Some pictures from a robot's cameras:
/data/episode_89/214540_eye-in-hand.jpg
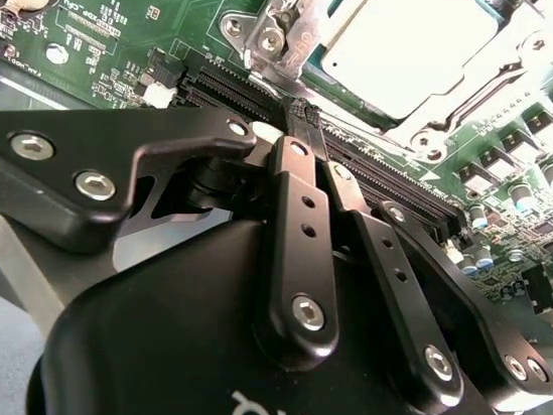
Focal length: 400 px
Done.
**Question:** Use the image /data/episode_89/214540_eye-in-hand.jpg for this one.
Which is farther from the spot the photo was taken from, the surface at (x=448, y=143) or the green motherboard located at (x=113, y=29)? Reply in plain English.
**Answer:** Of the surface at (x=448, y=143) and the green motherboard located at (x=113, y=29), the one farther from the camera is the surface at (x=448, y=143).

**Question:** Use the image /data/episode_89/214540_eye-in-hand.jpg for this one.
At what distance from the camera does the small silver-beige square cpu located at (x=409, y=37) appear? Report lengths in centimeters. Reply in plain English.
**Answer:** The distance between the camera and the small silver-beige square cpu located at (x=409, y=37) comes out to 12.6 cm.

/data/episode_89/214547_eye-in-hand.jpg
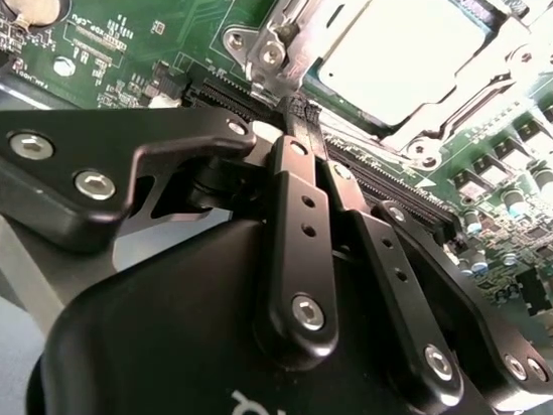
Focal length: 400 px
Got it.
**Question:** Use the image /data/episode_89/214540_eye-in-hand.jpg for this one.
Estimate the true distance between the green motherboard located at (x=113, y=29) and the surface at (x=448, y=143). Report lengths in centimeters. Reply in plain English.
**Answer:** The straight-line distance between the green motherboard located at (x=113, y=29) and the surface at (x=448, y=143) is 13.6 cm.

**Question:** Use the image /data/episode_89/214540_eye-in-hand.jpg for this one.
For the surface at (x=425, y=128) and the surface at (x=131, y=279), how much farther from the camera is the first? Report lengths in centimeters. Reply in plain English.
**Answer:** Subtracting the depth of the surface at (x=131, y=279) from that of the surface at (x=425, y=128) gives 8.6 cm.

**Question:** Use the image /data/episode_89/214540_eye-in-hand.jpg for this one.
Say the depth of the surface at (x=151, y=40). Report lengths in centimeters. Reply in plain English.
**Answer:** Measured from the camera, the surface at (x=151, y=40) is 14.3 cm away.

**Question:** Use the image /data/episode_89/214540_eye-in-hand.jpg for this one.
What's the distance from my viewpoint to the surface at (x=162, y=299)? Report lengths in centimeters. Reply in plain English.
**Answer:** The photo places the surface at (x=162, y=299) at a depth of 6.7 cm.

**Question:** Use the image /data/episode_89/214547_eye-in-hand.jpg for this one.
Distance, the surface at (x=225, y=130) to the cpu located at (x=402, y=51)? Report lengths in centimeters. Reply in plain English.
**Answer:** As the crow flies, the surface at (x=225, y=130) to the cpu located at (x=402, y=51) is 6.6 cm.

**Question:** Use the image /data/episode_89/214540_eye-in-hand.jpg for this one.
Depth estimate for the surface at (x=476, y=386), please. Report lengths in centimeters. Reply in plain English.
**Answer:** The surface at (x=476, y=386) is at a depth of 9.1 cm.

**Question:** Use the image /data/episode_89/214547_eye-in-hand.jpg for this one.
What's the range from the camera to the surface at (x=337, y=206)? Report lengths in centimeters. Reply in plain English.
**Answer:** The surface at (x=337, y=206) appears at a camera distance of 11.8 cm.

